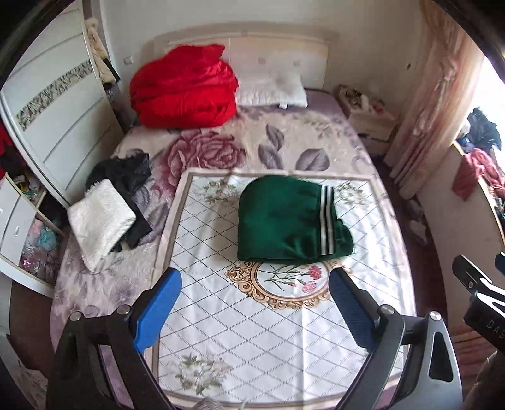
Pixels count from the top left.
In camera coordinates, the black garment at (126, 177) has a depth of 0.664 meters.
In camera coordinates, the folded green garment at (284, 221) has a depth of 0.578 meters.
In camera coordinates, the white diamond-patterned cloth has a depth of 0.475 meters.
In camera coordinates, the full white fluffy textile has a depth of 0.528 meters.
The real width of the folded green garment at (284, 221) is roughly 0.326 meters.
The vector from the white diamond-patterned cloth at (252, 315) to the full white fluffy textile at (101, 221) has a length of 0.592 meters.
